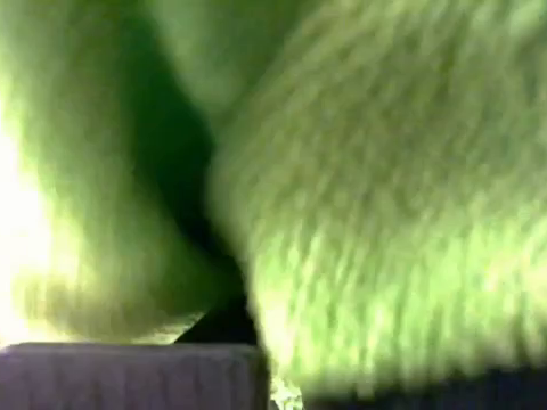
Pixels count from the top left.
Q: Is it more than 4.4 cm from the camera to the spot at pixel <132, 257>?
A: Yep.
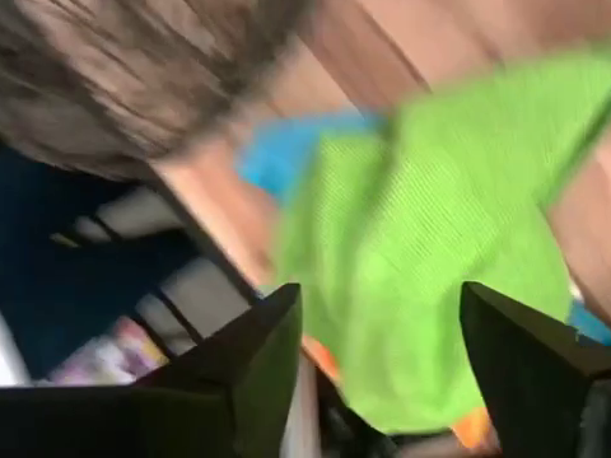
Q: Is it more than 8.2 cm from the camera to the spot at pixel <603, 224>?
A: Yep.
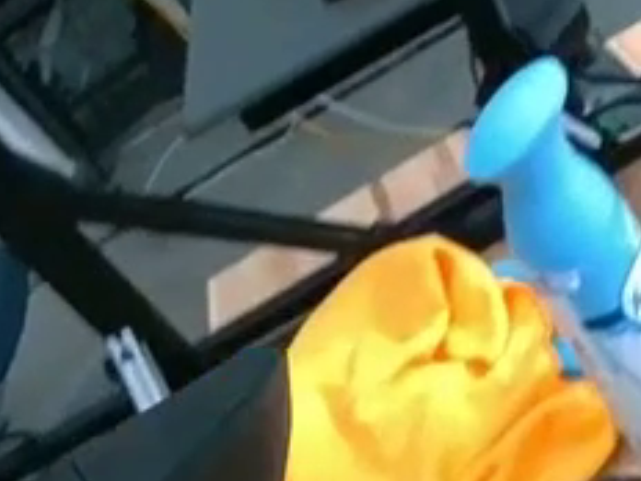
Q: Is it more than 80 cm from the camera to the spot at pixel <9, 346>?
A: Yep.
